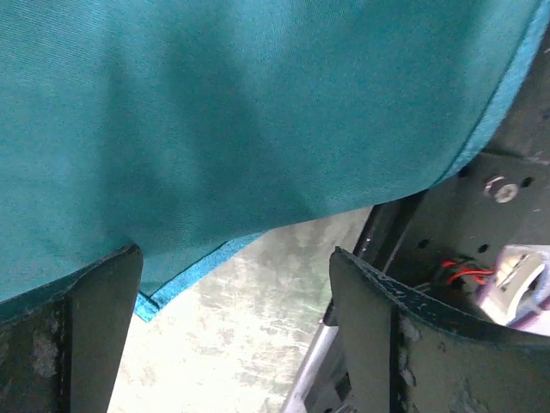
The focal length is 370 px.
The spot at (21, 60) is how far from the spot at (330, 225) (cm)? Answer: 13.9 centimeters
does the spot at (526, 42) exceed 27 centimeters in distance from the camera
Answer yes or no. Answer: no
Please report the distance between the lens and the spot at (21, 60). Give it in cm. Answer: 11.0 centimeters
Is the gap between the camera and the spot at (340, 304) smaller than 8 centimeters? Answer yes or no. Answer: no
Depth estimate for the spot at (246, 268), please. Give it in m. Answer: 0.181 meters
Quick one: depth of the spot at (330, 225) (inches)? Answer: 7.1 inches
